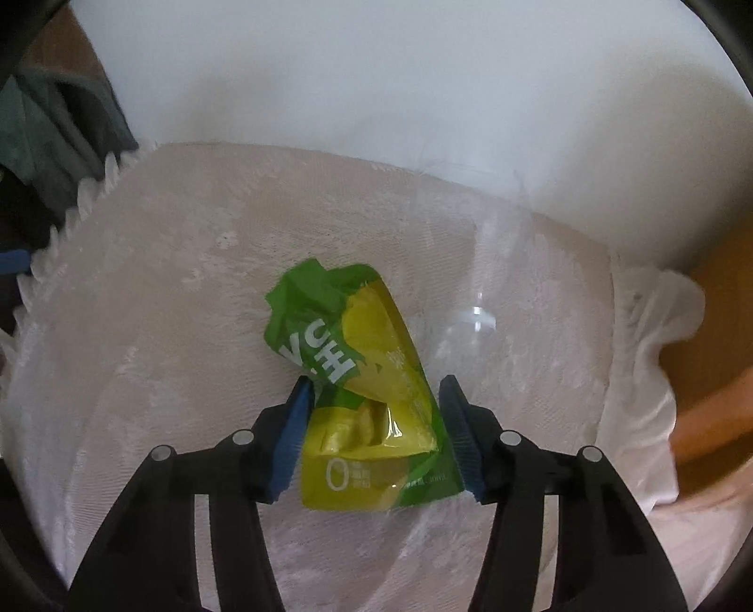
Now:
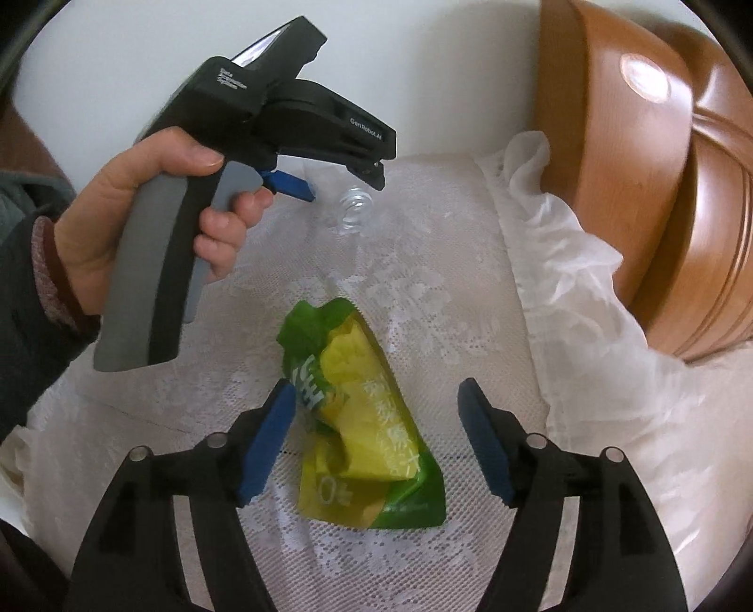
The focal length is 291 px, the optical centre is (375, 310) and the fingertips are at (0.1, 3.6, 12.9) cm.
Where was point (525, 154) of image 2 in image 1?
[671, 311]
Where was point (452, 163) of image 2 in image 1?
[586, 259]
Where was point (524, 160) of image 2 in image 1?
[666, 319]
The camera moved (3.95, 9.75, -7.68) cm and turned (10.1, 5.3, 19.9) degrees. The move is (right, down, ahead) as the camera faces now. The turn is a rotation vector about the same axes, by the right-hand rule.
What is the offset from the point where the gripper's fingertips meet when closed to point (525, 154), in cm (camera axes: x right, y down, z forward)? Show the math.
In image 1: (671, 311)
Lens distortion: noticeable, but triangulation still works here
With the camera's turn undone = (671, 311) rotated by (-10.1, -5.3, -19.9) degrees = (611, 272)
Shift in y = 272 - 154 = 118 px
Pixels from centre = 272 - 310 = -38 px
Depth = (focal length × move down - pixels from centre × move ahead) / shift = (291 × 9.75 - (-38) × (-7.68)) / 118 = (2837.25 - 291.84) / 118 = 2545.41 / 118 = 21.6 cm
Right of the camera ≈ 14.0 cm
Down from the camera ≈ -14.5 cm
Offset = (right, down, depth) - fingertips = (14.0, -14.5, 21.6) - (0.1, 3.6, 12.9) = (13.9, -18.1, 8.7) cm
Is that point where the fingertips would close? no
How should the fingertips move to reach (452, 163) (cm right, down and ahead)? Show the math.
In image 1: (586, 259)
Lens distortion: noticeable, but triangulation still works here
With the camera's turn undone = (586, 259) rotated by (-10.1, -5.3, -19.9) degrees = (523, 253)
Shift in y = 253 - 163 = 90 px
Pixels from centre = 253 - 310 = -57 px
Depth = (focal length × move down - pixels from centre × move ahead) / shift = (291 × 9.75 - (-57) × (-7.68)) / 90 = (2837.25 - 437.76) / 90 = 2399.49 / 90 = 26.7 cm
Right of the camera ≈ 8.0 cm
Down from the camera ≈ -15.2 cm
Offset = (right, down, depth) - fingertips = (8.0, -15.2, 26.7) - (0.1, 3.6, 12.9) = (7.9, -18.8, 13.8) cm
Is that point where the fingertips would close? no
